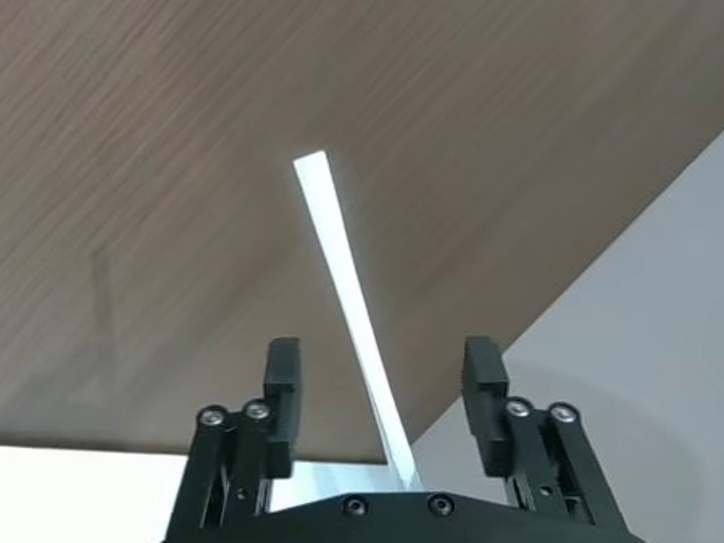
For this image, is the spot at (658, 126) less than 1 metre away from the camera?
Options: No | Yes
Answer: Yes
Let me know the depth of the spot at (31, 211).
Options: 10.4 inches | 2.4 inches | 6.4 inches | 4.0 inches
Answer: 10.4 inches
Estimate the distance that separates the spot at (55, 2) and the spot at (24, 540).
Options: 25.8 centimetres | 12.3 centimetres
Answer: 25.8 centimetres
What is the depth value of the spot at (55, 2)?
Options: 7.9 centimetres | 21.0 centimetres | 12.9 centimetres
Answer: 21.0 centimetres
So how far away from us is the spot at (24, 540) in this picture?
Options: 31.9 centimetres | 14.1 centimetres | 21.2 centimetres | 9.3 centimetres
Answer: 31.9 centimetres
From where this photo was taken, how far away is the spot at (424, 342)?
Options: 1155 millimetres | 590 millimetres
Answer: 590 millimetres
